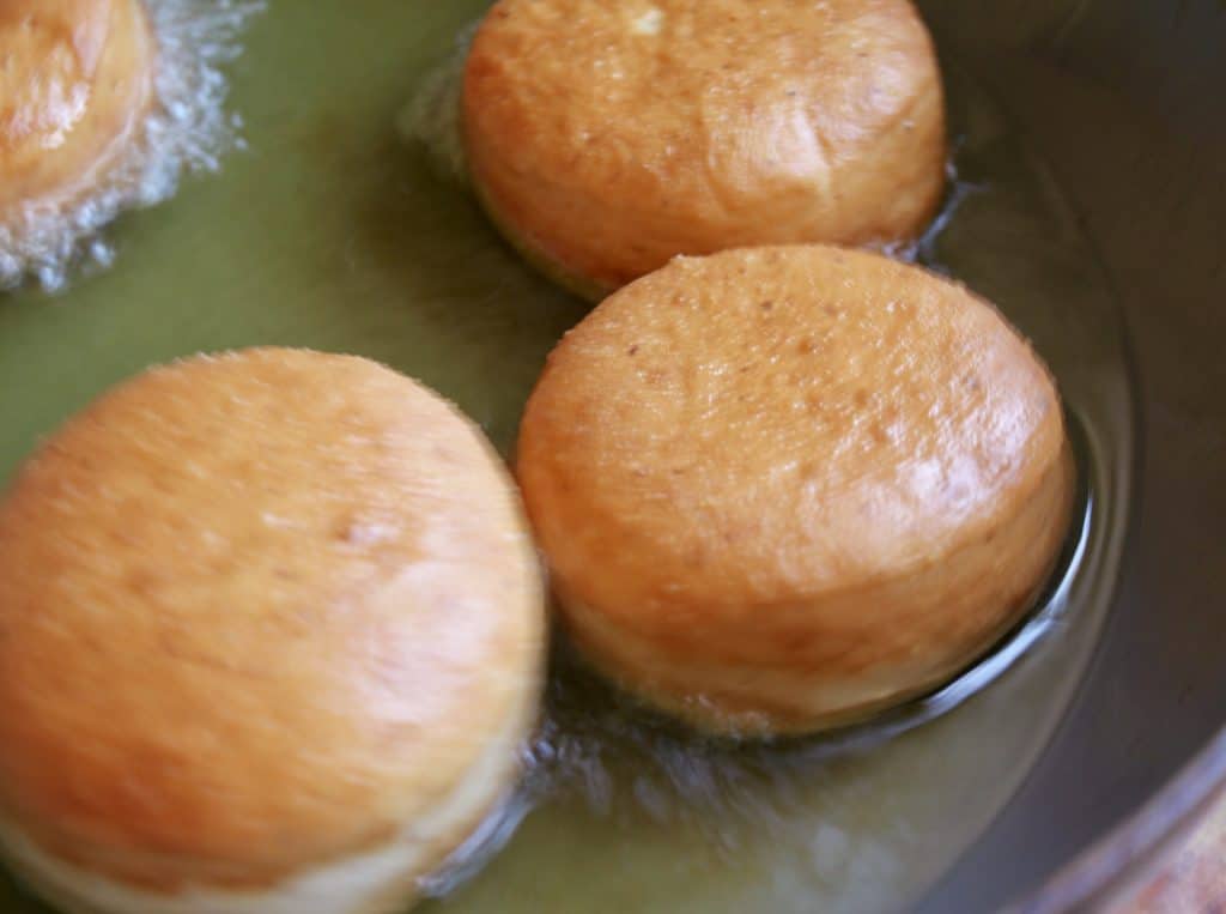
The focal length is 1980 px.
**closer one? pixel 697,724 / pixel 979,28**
Pixel 697,724.

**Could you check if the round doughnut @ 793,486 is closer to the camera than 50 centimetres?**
Yes.

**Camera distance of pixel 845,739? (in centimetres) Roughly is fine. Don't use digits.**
Twenty-nine centimetres.

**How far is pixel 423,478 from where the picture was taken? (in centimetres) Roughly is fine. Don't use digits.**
Twenty-eight centimetres.

